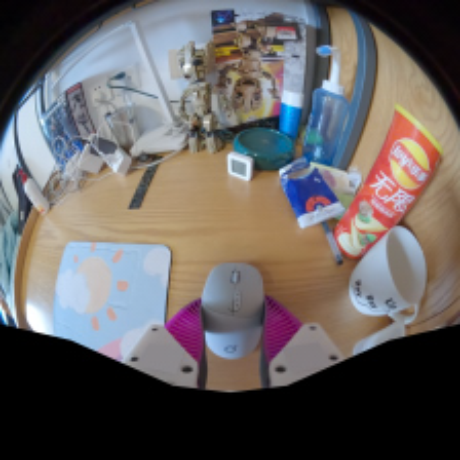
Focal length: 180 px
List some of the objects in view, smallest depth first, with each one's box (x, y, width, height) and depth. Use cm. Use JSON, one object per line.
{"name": "light blue mouse pad", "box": [53, 242, 117, 119], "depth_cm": 19.7}
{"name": "blue snack packet", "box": [279, 156, 66, 72], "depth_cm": 24.5}
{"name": "blue pump bottle", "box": [302, 45, 47, 121], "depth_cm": 25.1}
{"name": "small white digital clock", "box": [228, 152, 27, 29], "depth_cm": 28.4}
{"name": "blue cylindrical bottle", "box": [279, 90, 25, 52], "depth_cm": 28.9}
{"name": "black ruler", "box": [129, 156, 31, 53], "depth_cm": 29.6}
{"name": "teal round bowl", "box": [234, 127, 62, 43], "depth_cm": 30.6}
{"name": "white power adapter", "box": [78, 144, 27, 31], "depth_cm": 31.9}

